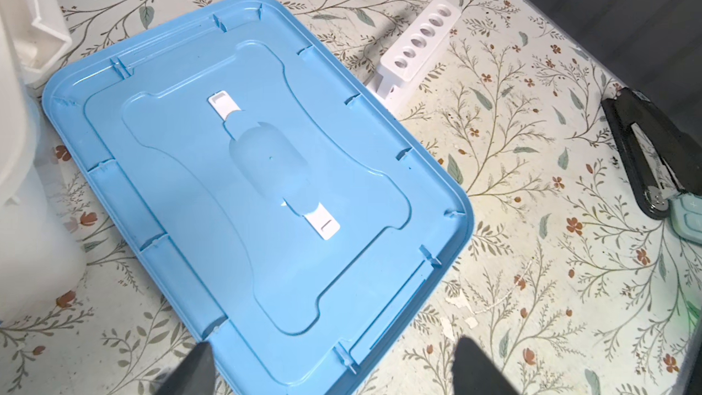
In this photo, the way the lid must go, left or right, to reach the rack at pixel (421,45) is right.
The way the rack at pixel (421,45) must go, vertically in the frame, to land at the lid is down.
